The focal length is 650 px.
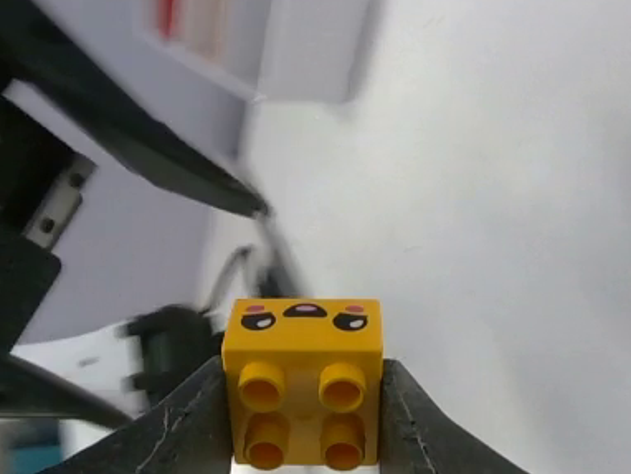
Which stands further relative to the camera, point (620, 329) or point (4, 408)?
point (620, 329)

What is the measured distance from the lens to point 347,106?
530 millimetres

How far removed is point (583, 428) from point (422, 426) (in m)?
0.23

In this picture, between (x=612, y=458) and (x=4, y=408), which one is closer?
(x=4, y=408)

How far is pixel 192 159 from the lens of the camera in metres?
0.20

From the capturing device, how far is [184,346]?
53.3 cm

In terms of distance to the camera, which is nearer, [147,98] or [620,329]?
[620,329]

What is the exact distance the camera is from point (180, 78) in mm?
728

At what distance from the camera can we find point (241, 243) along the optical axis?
0.79 m

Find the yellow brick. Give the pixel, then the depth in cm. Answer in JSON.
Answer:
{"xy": [303, 385], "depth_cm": 12.6}

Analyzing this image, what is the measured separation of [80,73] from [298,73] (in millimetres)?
290

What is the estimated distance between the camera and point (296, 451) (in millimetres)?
134

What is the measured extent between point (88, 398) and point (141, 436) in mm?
96

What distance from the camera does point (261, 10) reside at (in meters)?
0.48

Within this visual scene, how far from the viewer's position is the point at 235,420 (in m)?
0.13

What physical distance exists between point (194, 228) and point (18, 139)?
2.090 ft

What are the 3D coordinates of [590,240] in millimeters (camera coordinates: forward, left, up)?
(290, -124, -2)

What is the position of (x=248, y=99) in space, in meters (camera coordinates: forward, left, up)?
(0.769, 0.077, 0.158)
